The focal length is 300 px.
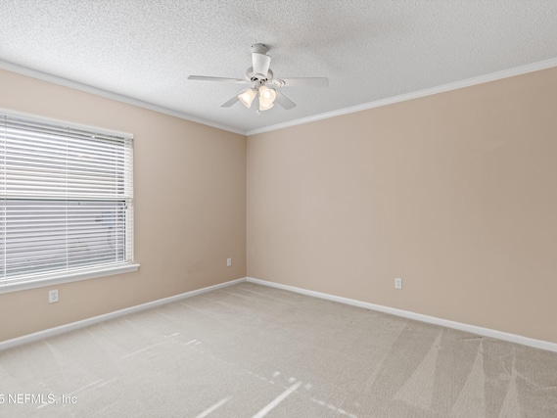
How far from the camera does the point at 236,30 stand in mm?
2098

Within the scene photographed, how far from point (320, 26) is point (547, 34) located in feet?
5.45

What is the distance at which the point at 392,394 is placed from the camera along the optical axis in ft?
6.42

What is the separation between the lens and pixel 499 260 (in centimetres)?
274

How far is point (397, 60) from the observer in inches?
98.6

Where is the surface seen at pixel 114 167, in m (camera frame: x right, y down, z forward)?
(-1.86, -0.46, 3.37)

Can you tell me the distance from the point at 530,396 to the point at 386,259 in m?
1.70

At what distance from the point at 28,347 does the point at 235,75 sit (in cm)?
305

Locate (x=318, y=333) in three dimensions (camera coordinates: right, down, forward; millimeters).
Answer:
(398, 1223, 2911)

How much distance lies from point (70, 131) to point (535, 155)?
4384 millimetres

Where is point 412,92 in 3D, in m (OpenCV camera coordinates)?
(1.46, -1.27, 3.21)

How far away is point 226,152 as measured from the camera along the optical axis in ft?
15.1

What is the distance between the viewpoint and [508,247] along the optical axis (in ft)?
8.84

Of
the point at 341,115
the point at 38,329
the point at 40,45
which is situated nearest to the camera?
the point at 40,45

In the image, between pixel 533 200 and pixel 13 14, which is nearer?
pixel 13 14

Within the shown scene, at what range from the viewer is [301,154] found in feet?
13.9

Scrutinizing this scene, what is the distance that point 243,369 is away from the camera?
228 cm

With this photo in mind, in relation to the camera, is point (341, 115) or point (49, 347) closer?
point (49, 347)

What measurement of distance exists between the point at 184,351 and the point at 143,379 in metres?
0.44

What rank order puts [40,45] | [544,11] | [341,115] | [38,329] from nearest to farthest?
[544,11] < [40,45] < [38,329] < [341,115]

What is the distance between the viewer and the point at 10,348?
261 cm

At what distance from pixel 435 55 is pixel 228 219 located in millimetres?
3355
